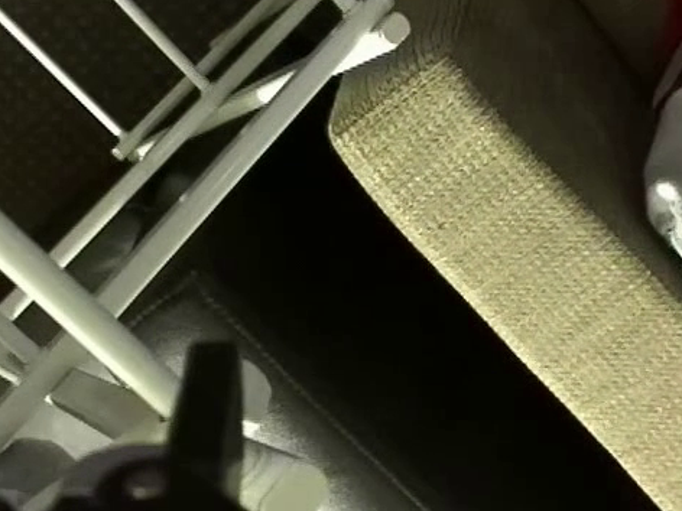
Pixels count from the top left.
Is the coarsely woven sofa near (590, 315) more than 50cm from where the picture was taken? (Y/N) Y.
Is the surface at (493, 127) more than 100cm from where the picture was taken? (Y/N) N.
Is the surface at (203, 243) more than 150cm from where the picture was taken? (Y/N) N.
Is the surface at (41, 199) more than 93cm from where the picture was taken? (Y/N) Y.
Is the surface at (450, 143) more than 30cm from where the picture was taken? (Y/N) Y.
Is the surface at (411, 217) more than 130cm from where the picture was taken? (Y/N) N.
